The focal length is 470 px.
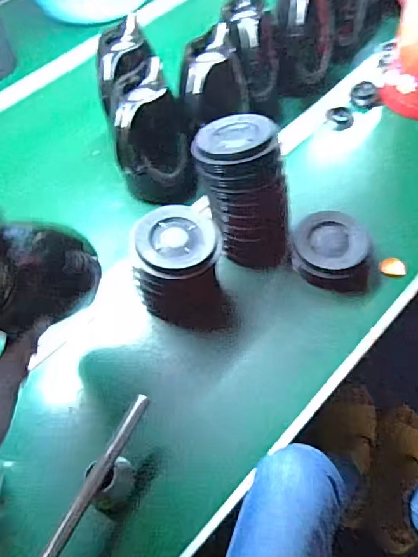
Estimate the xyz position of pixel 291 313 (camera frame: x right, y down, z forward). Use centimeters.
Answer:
(12.5, 5.3, 70.5)

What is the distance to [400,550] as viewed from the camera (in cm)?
84.0

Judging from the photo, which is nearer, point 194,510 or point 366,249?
point 194,510

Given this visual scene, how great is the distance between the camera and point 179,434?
628mm

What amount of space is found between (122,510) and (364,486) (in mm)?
525

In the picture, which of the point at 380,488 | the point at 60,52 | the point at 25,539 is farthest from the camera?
the point at 60,52

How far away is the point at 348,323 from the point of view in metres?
0.706

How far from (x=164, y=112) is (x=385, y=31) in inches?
24.57

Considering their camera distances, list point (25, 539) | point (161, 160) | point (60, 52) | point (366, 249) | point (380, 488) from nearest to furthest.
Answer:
point (25, 539)
point (366, 249)
point (161, 160)
point (380, 488)
point (60, 52)

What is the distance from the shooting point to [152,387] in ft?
2.094

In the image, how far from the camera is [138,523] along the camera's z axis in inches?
22.77

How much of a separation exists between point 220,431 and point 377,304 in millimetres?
305

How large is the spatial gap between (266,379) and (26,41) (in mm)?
1044

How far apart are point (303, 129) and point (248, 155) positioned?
0.316 meters

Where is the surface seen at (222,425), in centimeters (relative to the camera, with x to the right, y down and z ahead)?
(1.9, 20.5, 64.9)

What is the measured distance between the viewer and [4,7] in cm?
111.5

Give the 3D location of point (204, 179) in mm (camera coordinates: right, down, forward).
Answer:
(-6, -146, 682)

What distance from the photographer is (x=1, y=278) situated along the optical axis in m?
0.423

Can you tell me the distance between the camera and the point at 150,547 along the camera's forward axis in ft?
1.898

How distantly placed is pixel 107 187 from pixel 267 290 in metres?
0.449

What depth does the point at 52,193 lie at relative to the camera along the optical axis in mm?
926

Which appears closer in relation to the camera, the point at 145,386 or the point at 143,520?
the point at 143,520

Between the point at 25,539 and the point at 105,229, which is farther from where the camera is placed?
the point at 105,229
